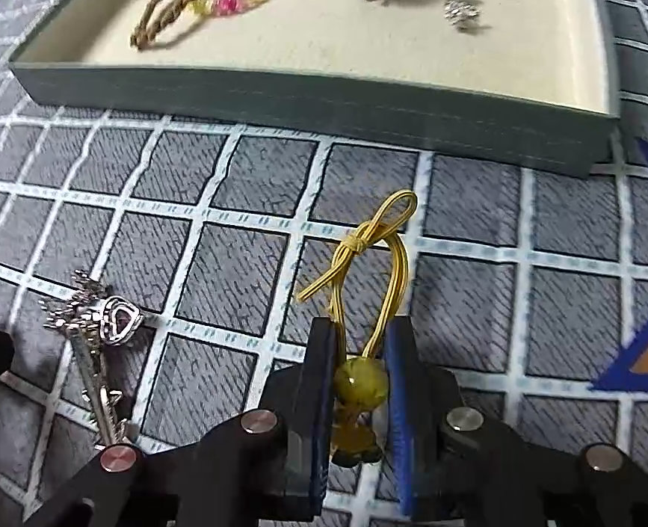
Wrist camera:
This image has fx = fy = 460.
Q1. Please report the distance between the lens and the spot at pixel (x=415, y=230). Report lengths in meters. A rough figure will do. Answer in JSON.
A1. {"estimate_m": 0.15}

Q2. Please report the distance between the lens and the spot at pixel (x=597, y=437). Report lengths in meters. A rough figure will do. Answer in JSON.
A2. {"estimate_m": 0.12}

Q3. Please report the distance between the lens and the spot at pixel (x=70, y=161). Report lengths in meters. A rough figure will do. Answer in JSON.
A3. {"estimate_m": 0.20}

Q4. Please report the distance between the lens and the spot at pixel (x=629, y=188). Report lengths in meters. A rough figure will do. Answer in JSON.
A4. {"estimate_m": 0.15}

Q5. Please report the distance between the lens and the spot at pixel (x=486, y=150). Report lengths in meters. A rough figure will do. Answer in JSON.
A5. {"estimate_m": 0.16}

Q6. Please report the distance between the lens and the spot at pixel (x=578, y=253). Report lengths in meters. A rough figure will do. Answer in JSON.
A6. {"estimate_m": 0.14}

